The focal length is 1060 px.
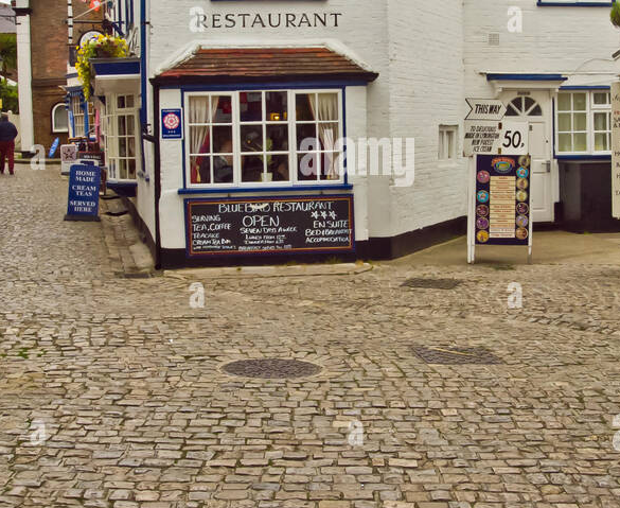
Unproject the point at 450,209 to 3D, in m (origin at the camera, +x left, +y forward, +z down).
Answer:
(-2.63, 19.65, -0.83)

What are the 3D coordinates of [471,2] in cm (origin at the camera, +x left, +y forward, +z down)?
(-313, 2030, -488)

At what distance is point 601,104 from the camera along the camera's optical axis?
21.0 meters

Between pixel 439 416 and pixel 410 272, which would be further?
pixel 410 272

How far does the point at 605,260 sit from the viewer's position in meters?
16.5

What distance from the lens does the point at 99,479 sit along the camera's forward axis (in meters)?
6.20

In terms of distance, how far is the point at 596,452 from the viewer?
6639 mm

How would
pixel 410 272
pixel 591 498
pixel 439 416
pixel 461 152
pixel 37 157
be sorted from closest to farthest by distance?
pixel 591 498 < pixel 439 416 < pixel 410 272 < pixel 461 152 < pixel 37 157

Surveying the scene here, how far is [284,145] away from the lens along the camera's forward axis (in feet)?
54.0

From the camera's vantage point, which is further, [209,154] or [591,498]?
[209,154]

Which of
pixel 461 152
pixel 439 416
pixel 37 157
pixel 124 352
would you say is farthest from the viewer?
pixel 37 157

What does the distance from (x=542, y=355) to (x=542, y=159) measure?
12.1 metres

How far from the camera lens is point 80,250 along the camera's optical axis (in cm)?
1811

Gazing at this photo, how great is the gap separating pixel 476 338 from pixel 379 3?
7.92 meters

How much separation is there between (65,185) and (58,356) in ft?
75.4

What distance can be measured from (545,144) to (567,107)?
2.86ft

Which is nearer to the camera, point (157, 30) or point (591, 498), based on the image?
point (591, 498)

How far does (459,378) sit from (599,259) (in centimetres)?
864

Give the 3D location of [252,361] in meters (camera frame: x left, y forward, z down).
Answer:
(0.50, 9.45, 0.94)

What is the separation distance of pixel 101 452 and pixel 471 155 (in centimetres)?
1028

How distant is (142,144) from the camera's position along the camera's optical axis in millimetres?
19102

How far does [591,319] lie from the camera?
1143cm

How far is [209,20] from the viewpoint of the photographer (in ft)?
54.5
